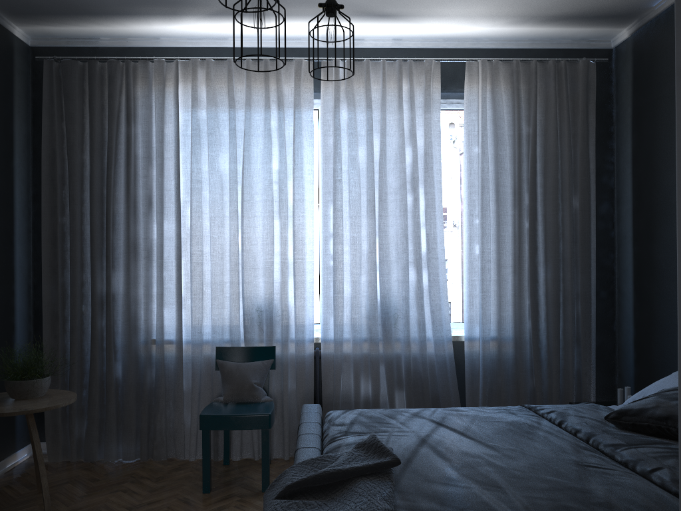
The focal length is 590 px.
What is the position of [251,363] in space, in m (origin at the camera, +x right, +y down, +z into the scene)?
(-0.58, 0.65, 3.88)

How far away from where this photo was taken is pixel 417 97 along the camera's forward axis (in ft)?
13.7

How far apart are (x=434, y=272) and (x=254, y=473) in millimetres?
1790

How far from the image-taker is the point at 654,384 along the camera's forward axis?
3.10m

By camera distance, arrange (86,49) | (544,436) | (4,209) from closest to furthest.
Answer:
1. (544,436)
2. (4,209)
3. (86,49)

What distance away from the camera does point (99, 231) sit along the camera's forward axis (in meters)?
4.09

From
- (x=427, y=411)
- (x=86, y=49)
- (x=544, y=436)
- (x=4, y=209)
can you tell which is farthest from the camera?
(x=86, y=49)

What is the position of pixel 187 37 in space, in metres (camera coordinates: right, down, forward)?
(-1.11, -1.65, 4.27)

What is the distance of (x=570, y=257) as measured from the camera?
4.11m

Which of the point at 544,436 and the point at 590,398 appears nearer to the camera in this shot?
the point at 544,436

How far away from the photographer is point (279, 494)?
1.83 meters

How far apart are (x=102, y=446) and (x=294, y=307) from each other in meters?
1.65

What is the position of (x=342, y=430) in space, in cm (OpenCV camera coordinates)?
(1, 75, 268)

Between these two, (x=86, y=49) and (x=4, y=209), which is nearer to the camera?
(x=4, y=209)

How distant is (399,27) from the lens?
412 centimetres

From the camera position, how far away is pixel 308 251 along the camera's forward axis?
412cm

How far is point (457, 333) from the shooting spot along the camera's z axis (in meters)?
4.35

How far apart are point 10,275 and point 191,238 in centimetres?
124

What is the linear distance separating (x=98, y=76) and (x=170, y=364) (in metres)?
2.06

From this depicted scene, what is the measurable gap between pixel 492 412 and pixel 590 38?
2986 mm

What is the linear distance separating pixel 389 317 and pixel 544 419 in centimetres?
141

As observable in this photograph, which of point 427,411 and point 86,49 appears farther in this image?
point 86,49

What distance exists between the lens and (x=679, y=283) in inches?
21.3
